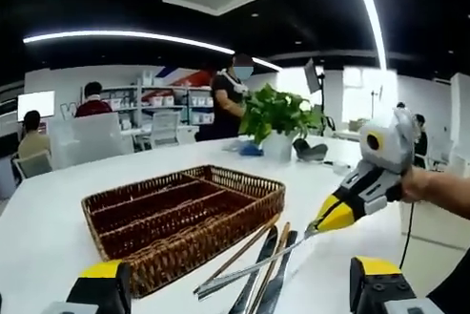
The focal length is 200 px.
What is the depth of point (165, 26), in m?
2.610
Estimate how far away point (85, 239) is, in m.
0.275
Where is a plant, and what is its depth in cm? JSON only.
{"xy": [272, 109], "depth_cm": 73.9}
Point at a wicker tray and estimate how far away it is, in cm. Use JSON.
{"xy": [168, 223], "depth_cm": 29.7}
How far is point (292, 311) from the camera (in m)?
0.174
